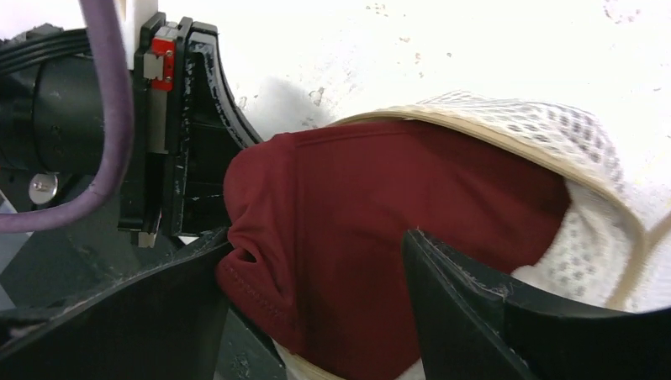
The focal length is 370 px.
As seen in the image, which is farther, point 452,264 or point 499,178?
point 499,178

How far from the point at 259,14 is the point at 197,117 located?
0.17 m

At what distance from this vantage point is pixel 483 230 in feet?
0.48

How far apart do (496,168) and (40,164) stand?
19.4 cm

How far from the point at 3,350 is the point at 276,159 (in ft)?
0.33

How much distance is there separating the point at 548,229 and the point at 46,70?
0.690 ft

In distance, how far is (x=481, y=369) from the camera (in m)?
0.08

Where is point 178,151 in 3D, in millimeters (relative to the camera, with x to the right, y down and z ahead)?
(-71, -17, 162)

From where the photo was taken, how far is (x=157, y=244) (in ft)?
0.90

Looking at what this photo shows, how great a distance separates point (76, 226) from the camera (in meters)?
0.29

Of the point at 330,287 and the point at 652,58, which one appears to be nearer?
the point at 330,287

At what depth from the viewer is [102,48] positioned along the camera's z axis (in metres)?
0.10

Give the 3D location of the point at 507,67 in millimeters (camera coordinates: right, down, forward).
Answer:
(112, -79, 238)

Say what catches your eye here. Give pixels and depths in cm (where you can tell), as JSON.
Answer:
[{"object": "bag", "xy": [578, 149]}, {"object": "bra", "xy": [376, 199], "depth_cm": 14.6}]

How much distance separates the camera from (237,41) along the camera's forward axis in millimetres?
291

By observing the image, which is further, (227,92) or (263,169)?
(227,92)

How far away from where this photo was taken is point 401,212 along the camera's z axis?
14.6 cm

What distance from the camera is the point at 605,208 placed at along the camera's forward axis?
13.0 cm
